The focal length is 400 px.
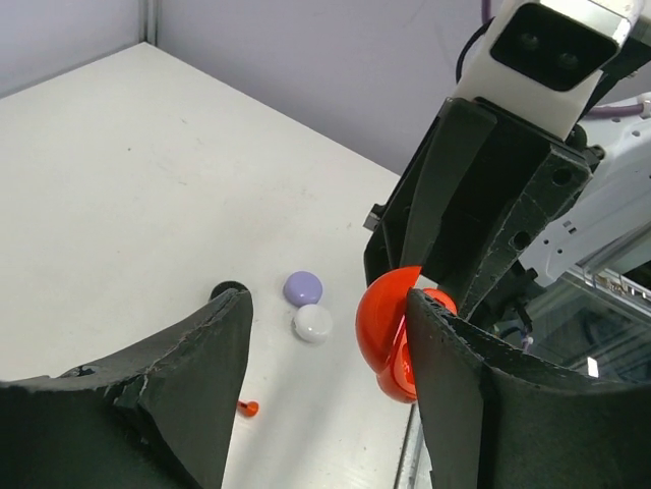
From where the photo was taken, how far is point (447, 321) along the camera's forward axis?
105 millimetres

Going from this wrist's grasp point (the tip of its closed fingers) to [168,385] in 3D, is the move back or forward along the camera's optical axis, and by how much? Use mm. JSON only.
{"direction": "back", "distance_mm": 75}

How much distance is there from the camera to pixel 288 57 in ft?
2.485

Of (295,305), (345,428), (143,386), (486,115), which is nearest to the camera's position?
(143,386)

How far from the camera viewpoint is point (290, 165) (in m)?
0.694

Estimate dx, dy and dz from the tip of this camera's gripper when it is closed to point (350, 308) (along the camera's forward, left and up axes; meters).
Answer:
(0.393, -0.033, -0.063)

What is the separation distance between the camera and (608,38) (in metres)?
0.148

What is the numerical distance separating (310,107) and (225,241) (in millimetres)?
394

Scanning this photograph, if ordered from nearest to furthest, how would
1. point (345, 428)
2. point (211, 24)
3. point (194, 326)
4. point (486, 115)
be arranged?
point (194, 326)
point (486, 115)
point (345, 428)
point (211, 24)

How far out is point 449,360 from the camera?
8.9cm

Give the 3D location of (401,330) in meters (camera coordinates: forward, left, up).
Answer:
(0.147, -0.028, -0.030)

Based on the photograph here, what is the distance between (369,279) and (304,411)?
0.271 metres

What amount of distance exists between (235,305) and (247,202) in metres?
0.498

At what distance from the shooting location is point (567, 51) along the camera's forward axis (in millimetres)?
161

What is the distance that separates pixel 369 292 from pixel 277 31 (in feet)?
2.368

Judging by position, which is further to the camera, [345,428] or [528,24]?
[345,428]

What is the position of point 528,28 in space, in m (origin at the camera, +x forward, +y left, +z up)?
(0.159, -0.082, 0.089)

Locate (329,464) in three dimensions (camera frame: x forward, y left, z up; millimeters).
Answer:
(408, -3, -222)

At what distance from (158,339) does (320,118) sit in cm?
77.3

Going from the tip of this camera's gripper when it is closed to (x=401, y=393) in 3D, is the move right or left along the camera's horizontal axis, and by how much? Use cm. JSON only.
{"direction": "right", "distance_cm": 2.9}

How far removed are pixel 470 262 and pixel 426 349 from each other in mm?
96

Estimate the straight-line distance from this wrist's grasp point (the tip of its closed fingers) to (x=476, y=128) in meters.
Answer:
0.103

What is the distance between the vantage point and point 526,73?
7.10 inches

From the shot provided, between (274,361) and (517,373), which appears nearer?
(517,373)

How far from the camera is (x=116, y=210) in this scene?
20.36 inches

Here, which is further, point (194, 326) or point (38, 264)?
point (38, 264)

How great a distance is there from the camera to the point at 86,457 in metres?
0.056
